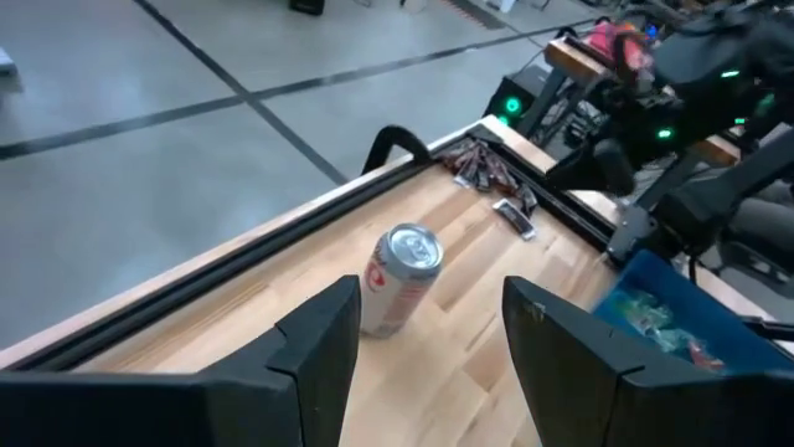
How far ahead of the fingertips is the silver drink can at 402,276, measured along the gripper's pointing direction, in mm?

226

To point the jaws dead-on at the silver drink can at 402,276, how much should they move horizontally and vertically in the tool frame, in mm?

left: 8; down: 108

